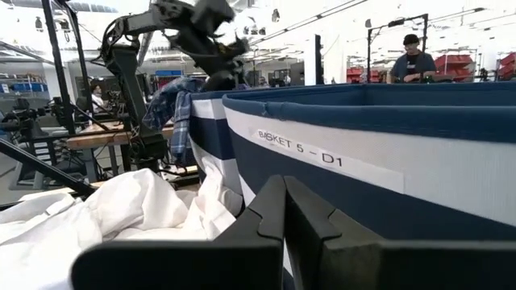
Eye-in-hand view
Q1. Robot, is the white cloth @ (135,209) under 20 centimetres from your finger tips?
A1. no

